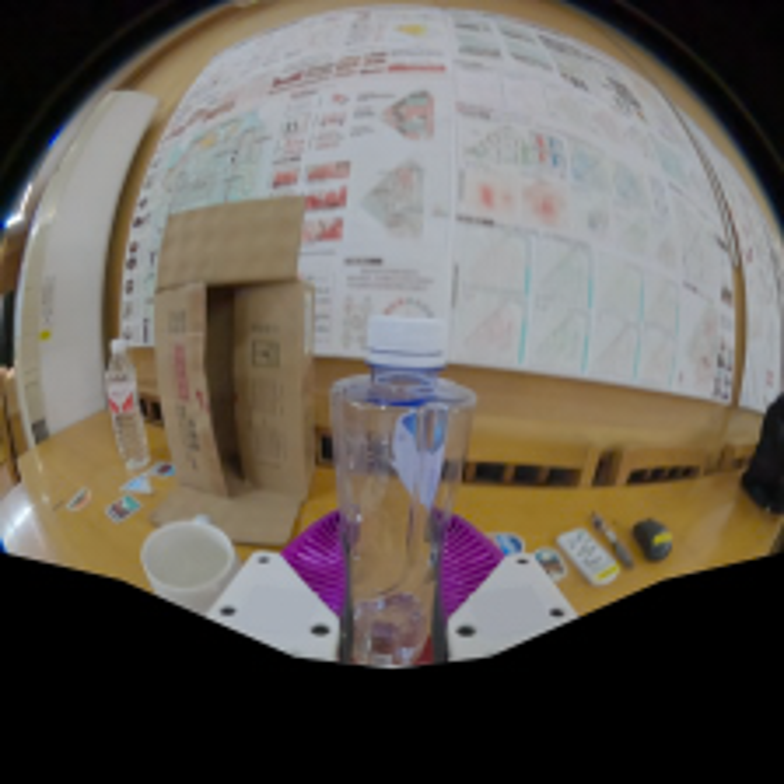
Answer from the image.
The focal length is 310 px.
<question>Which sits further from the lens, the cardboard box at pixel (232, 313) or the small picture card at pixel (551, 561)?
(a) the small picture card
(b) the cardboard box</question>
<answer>(b) the cardboard box</answer>
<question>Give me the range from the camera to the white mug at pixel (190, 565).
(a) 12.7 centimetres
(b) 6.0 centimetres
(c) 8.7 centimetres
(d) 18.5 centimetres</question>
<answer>(d) 18.5 centimetres</answer>
